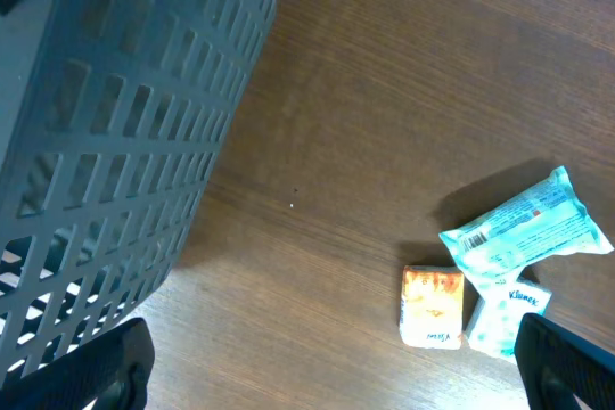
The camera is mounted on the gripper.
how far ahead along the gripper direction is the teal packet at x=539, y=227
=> Approx. 0.206 meters.
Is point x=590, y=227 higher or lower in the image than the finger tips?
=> Higher.
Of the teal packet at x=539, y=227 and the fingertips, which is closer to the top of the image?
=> The teal packet at x=539, y=227.
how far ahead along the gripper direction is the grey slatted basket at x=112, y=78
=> Approx. 0.094 meters.
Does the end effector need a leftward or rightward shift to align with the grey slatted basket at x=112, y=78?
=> Left.
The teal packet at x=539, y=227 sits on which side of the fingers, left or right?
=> Right.
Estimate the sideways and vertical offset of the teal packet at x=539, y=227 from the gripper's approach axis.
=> 0.174 meters right / 0.083 meters down.
